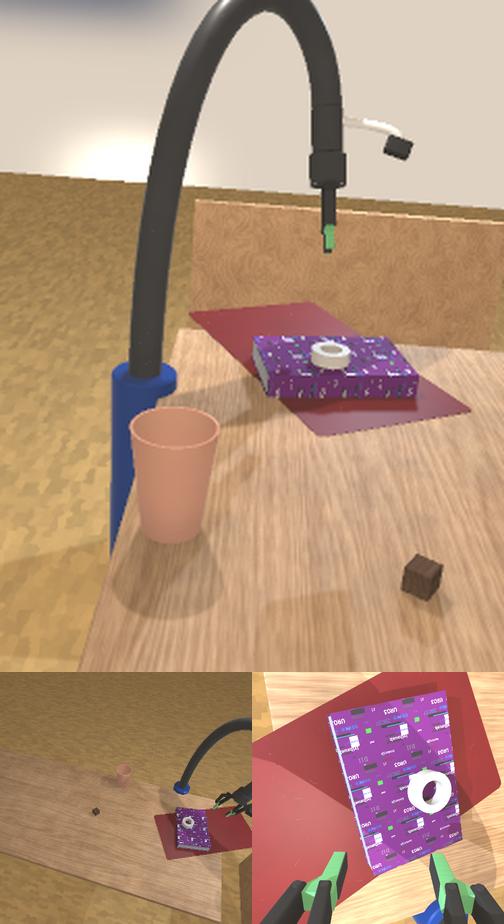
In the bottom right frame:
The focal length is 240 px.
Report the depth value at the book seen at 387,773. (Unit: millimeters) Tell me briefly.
Roughly 291 millimetres.
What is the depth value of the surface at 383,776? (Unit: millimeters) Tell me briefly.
That's 291 millimetres.
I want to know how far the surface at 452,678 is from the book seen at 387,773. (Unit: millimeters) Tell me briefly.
166 millimetres
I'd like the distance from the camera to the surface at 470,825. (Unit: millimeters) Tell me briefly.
Approximately 400 millimetres.
